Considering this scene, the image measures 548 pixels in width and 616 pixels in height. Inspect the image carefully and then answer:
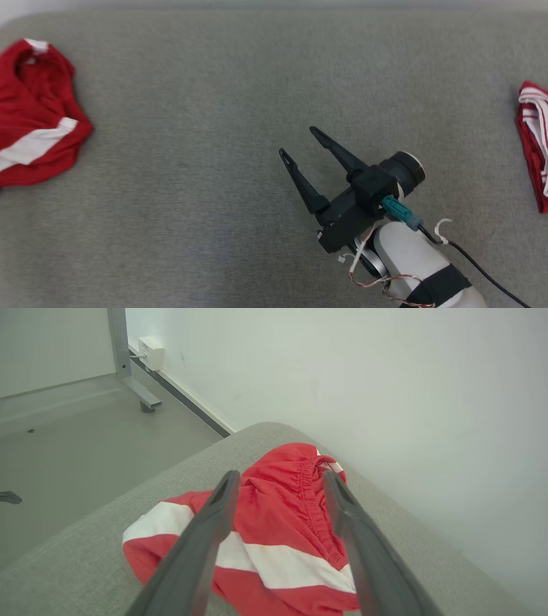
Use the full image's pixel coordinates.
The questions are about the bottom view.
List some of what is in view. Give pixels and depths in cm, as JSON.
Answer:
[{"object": "metal frame leg", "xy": [141, 394], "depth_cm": 65.9}, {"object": "small white box", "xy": [151, 352], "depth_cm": 68.5}]

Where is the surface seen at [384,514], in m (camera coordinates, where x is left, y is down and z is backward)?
(-0.172, 0.068, -0.319)

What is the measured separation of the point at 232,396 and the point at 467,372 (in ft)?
1.830

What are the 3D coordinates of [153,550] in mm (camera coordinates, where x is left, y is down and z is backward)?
(101, 67, -169)

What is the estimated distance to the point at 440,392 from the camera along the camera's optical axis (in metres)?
0.381

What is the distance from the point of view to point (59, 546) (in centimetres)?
17.2

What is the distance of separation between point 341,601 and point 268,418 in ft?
1.683

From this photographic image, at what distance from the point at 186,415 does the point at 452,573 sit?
844 millimetres

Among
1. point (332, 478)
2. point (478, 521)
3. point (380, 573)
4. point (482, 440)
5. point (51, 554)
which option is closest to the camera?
point (380, 573)

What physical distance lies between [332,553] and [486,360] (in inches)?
16.67

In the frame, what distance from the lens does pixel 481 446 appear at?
383mm

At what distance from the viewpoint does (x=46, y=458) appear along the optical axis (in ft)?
1.659

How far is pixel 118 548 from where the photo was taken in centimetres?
18.2

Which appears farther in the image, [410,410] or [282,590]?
[410,410]

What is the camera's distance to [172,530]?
0.175m

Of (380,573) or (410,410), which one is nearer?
(380,573)

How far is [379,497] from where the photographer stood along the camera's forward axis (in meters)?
0.344

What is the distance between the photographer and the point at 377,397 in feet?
1.443
